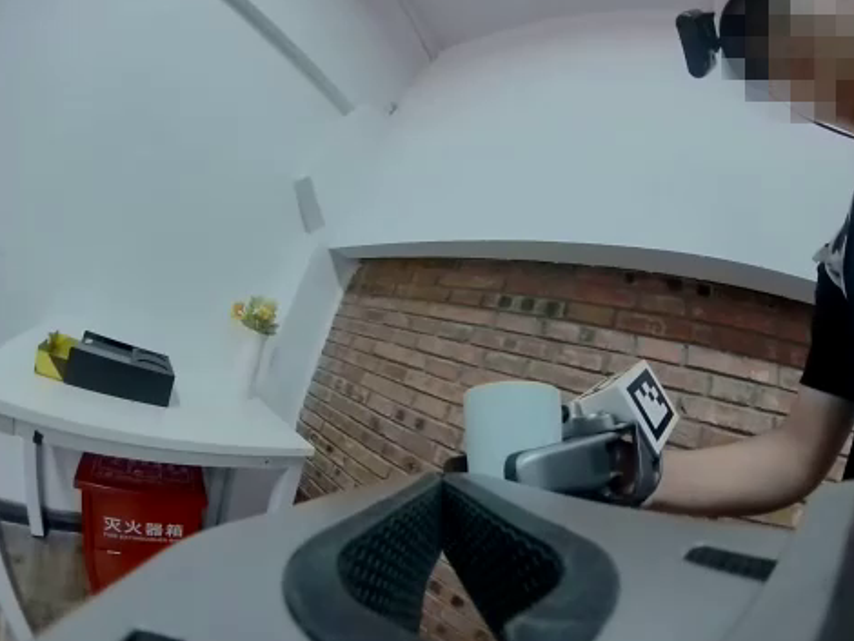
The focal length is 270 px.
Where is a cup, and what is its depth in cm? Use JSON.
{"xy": [511, 427], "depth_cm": 17.6}
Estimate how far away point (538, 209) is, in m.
0.635
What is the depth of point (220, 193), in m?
0.767
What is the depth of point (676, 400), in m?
0.489
